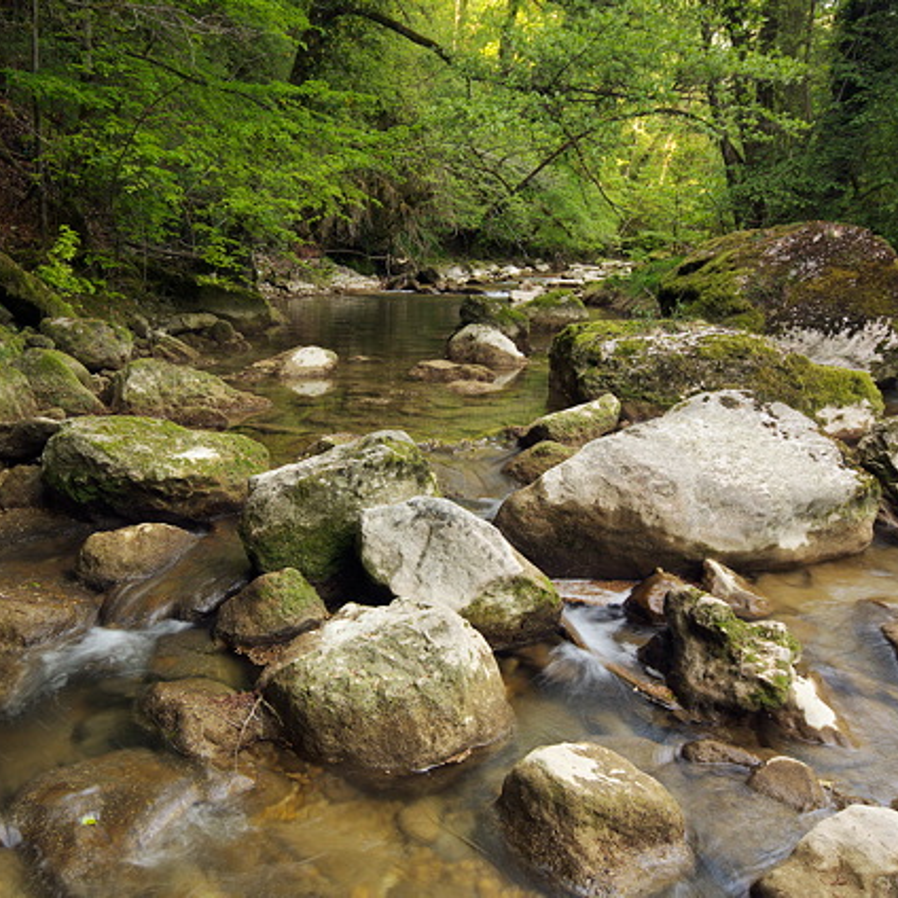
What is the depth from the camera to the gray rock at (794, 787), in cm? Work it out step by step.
Edge pixels: (753, 769), (829, 805)
True span across the line of sight: about 33.9 cm
Span in the image = sqrt((829 - 753)^2 + (805 - 769)^2) = 84 px
Focal length: about 680 px
Distance from the camera = focal length * true span / span in the image = 680 * 33.9 / 84 = 274.4 cm
